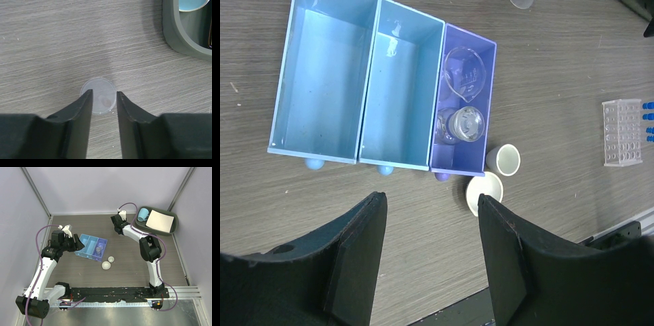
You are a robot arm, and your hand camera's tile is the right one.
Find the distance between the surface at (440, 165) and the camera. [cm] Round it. 37 centimeters
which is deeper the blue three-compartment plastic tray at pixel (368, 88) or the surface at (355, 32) the surface at (355, 32)
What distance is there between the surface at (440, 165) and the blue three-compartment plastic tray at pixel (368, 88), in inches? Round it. 6 inches
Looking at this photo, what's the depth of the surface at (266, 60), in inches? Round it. 11 inches
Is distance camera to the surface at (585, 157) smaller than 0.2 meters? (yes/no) no
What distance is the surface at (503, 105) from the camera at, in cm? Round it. 43 centimeters
